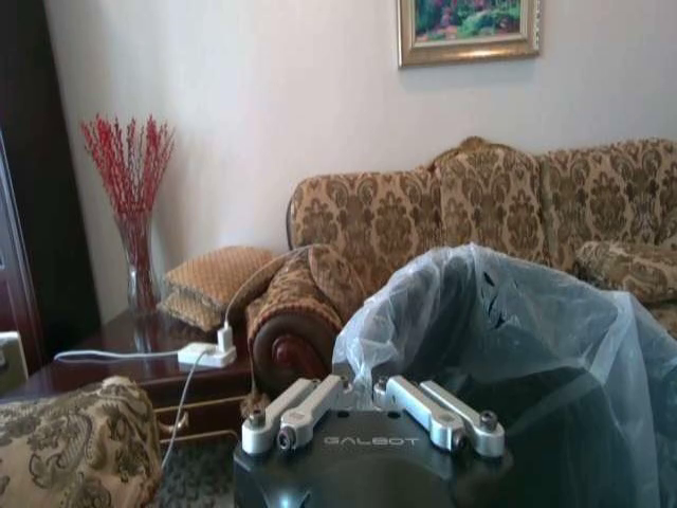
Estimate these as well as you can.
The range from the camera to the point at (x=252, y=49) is 187.4 centimetres.
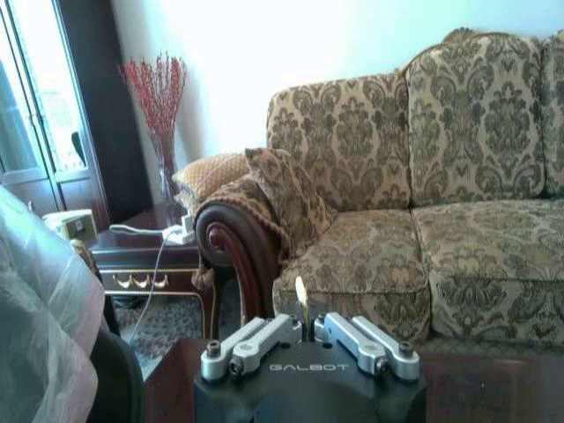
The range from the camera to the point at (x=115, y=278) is 146.4 centimetres.
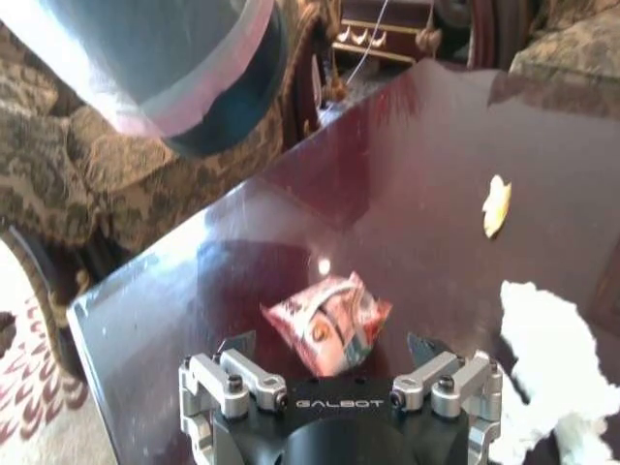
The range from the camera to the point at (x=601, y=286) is 31.6 centimetres.
